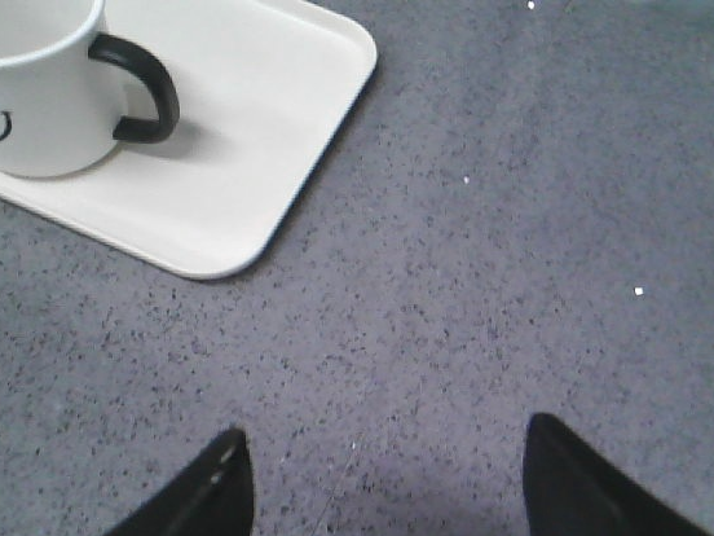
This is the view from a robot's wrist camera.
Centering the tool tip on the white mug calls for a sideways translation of 16.1 cm left.
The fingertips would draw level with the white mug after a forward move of 21.5 cm.
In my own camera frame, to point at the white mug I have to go up.
